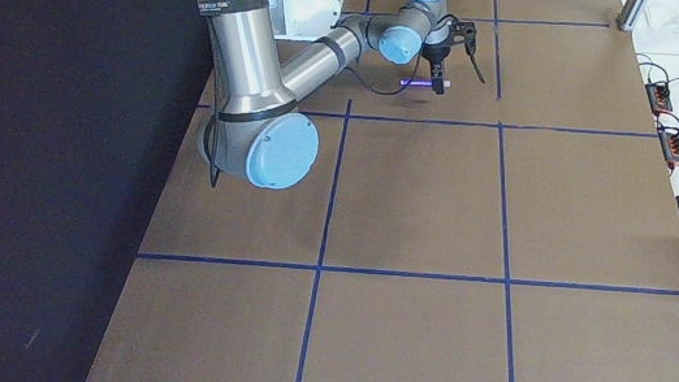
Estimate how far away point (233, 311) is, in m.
0.972
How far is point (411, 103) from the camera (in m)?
1.278
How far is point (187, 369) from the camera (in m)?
0.910
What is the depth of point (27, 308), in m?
0.864
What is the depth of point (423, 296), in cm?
98.8
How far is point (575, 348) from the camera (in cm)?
93.3
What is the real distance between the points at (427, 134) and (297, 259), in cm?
43.6
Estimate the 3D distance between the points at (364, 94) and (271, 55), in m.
0.621
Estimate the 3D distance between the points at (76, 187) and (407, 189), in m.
0.684
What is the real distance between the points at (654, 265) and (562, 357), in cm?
29.3
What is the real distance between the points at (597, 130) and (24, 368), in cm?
130.9
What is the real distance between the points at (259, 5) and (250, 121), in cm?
15.9
